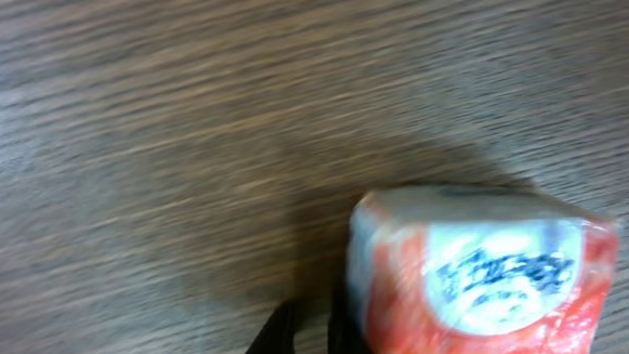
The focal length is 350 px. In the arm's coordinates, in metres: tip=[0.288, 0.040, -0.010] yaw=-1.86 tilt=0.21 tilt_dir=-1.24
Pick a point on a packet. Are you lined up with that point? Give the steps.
Packet: at (481, 263)
Going straight down, the gripper lands at: (307, 315)
Gap right in the picture ≈ 0.033 m
Gap up in the picture ≈ 0.026 m
Picture right, in the arm's axes = (cos(yaw), sin(yaw)) = (cos(-1.86), sin(-1.86)) = (-0.285, -0.958)
Picture up, in the arm's axes = (-sin(yaw), cos(yaw)) = (0.958, -0.285)
Move = gap right * picture right + gap up * picture up = 0.033 * (-0.285, -0.958) + 0.026 * (0.958, -0.285) = (0.016, -0.039) m
New position = tip + move = (0.288, 0.040) + (0.016, -0.039) = (0.304, 0.001) m
Distance to move = sqrt(0.016^2 + (-0.039)^2) = 0.042 m
Lined up (within 0.02 m)? 0.042 >= 0.02, so no
